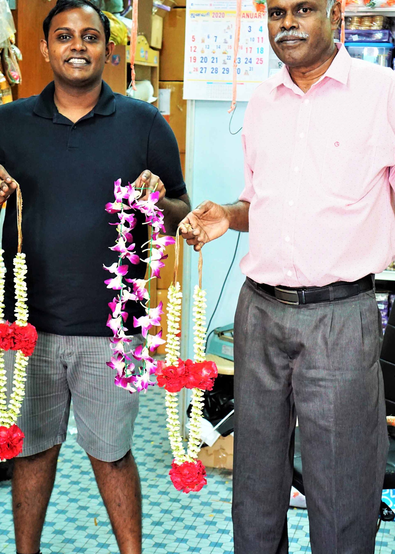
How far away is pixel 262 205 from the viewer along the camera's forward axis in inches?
73.2

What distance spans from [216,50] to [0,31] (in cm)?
94

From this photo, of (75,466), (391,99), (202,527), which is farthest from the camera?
(75,466)

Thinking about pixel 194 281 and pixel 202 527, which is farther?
pixel 194 281

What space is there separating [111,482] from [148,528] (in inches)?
26.0

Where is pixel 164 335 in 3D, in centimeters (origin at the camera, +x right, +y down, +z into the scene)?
(-23, 41, 498)

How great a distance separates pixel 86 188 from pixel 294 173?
63cm

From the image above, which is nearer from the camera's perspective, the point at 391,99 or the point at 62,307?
the point at 391,99

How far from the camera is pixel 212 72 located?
10.5ft

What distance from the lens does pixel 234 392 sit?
6.63 ft

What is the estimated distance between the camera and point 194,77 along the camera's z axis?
323cm

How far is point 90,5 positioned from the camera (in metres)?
2.10

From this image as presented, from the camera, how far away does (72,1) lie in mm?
2074

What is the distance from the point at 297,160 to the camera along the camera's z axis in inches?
70.4

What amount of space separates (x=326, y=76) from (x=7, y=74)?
1928 millimetres

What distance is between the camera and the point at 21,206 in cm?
194

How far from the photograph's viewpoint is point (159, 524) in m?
2.79

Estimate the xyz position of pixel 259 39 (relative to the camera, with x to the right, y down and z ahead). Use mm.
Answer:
(276, -1047, 3125)

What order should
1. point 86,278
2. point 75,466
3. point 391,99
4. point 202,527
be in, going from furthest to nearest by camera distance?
point 75,466, point 202,527, point 86,278, point 391,99

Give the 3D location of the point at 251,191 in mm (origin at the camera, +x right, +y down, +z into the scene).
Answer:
(154, -245, 2026)

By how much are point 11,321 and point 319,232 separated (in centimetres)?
99

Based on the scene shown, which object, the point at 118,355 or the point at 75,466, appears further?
the point at 75,466

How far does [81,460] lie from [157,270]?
1805 millimetres
